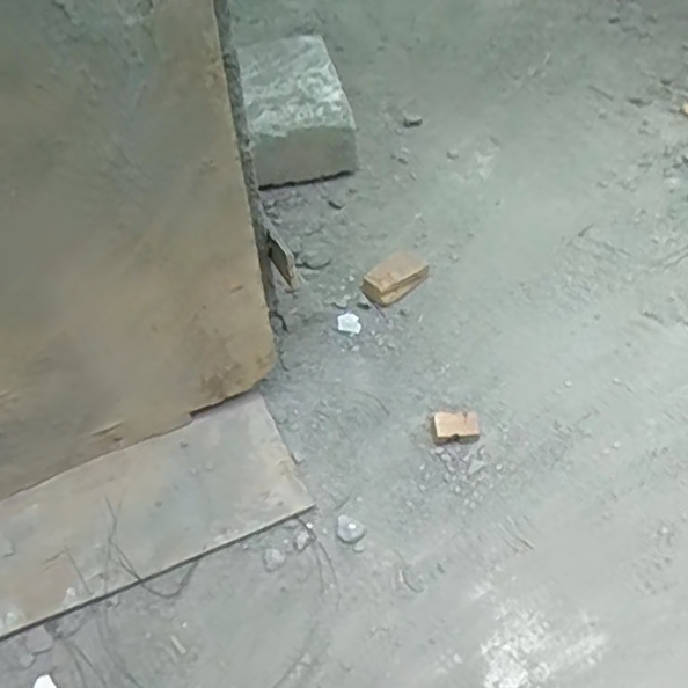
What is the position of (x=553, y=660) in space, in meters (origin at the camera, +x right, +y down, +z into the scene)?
(0.198, 0.300, 0.681)

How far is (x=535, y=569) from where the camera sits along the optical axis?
739mm

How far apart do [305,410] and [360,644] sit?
0.284 m

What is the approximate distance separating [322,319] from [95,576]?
0.415 metres

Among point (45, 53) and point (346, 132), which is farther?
point (346, 132)

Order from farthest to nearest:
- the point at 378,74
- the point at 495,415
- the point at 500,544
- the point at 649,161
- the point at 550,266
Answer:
the point at 378,74
the point at 649,161
the point at 550,266
the point at 495,415
the point at 500,544

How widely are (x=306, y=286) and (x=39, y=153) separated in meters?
0.468

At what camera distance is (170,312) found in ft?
2.378

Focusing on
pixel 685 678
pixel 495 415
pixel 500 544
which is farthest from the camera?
pixel 495 415

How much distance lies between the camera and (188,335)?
759 mm

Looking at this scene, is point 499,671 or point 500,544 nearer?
point 499,671

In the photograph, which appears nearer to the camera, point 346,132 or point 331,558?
point 331,558

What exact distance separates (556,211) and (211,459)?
65.0cm

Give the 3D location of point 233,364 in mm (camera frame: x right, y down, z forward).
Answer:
(-125, 23, 812)

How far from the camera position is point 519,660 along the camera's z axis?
68.2cm

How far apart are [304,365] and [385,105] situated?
0.625 metres

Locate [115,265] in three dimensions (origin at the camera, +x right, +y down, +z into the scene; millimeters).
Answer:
(-209, -71, 656)

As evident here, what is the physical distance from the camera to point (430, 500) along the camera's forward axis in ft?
2.608

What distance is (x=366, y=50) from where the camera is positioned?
149.0 centimetres

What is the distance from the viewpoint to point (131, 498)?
2.573 ft

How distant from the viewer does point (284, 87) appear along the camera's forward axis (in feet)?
3.944

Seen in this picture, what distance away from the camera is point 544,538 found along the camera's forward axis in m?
0.759

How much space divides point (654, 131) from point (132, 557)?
1.059 meters
